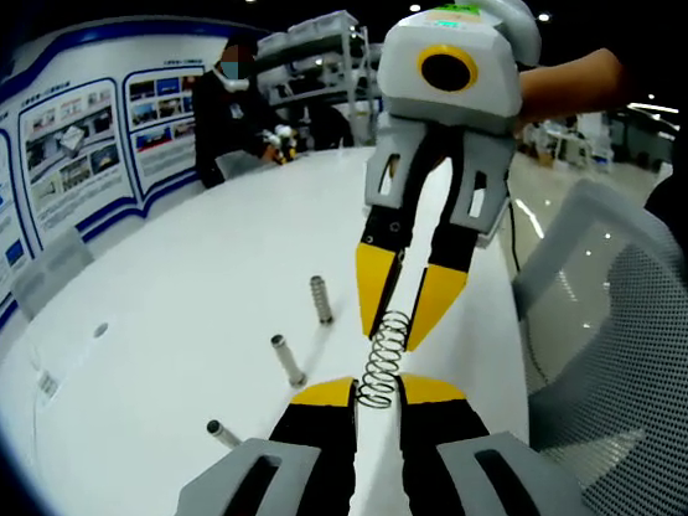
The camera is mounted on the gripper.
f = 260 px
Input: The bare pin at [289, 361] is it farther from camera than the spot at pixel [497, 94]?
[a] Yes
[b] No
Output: a
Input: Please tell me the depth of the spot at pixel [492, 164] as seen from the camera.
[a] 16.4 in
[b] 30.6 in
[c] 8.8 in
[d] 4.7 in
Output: d
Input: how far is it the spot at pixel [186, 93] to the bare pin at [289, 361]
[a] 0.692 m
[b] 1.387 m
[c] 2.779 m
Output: c
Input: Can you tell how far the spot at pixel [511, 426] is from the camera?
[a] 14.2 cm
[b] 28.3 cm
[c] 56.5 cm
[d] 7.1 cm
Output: a
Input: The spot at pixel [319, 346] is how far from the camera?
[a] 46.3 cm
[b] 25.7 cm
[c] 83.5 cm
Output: b
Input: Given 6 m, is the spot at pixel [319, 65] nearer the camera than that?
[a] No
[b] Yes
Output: b
